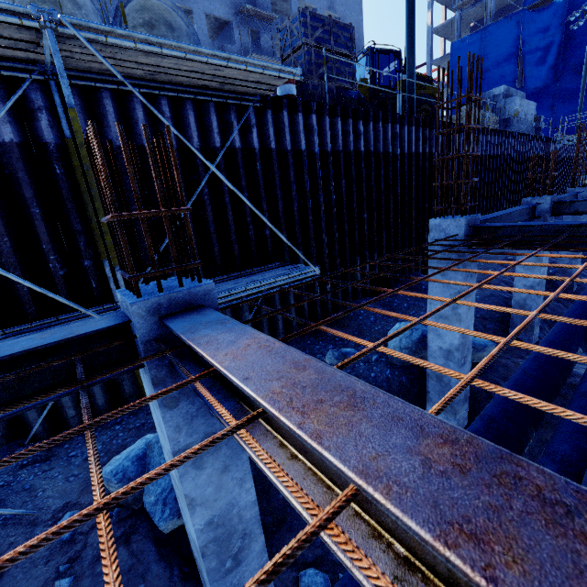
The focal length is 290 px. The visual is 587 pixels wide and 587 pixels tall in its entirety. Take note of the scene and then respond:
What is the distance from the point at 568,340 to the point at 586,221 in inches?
136

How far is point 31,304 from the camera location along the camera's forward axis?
5.02 meters

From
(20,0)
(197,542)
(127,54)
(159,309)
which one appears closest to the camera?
(159,309)

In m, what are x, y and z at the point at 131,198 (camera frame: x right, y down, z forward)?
(-3.14, -1.84, 5.69)

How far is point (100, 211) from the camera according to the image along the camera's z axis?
13.3 feet

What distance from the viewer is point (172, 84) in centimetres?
595

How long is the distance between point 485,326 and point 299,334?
9.75 meters

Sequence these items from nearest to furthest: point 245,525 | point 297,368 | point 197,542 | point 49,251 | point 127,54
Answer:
1. point 297,368
2. point 197,542
3. point 245,525
4. point 127,54
5. point 49,251

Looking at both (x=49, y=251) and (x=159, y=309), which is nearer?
(x=159, y=309)

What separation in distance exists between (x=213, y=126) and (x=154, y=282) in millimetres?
5328

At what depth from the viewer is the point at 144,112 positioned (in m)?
5.64

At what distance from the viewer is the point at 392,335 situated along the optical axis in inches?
64.1

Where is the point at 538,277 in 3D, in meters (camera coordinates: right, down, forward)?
(2.05, -0.13, 2.46)

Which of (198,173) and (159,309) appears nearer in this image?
(159,309)

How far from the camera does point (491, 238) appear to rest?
485cm

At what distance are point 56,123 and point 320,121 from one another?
619 centimetres

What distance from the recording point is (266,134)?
24.0 feet

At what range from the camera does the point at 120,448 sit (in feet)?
16.8

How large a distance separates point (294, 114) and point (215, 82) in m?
2.58

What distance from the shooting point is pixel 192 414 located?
2354 millimetres

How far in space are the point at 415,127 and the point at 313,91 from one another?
15.2ft

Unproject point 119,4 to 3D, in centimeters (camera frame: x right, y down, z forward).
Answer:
(-316, -526, 534)

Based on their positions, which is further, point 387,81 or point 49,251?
point 387,81
